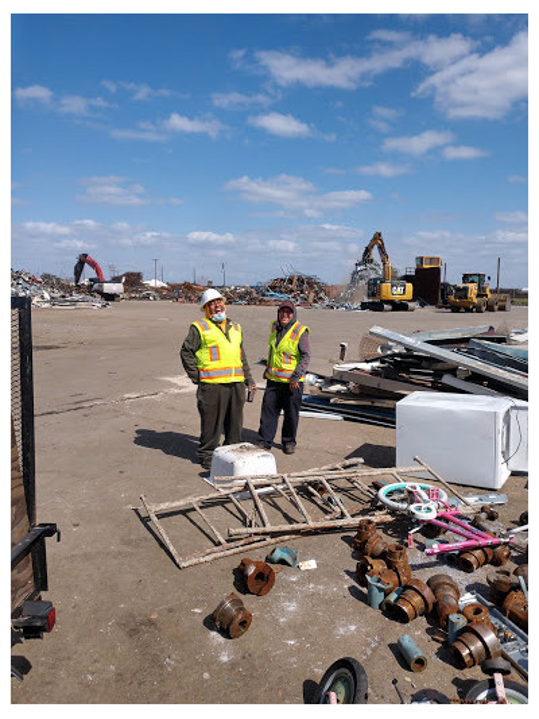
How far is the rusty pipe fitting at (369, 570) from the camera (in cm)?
380.7
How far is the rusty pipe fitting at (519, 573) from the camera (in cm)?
372.7
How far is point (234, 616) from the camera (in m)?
3.268
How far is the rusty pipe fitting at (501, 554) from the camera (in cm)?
402.7
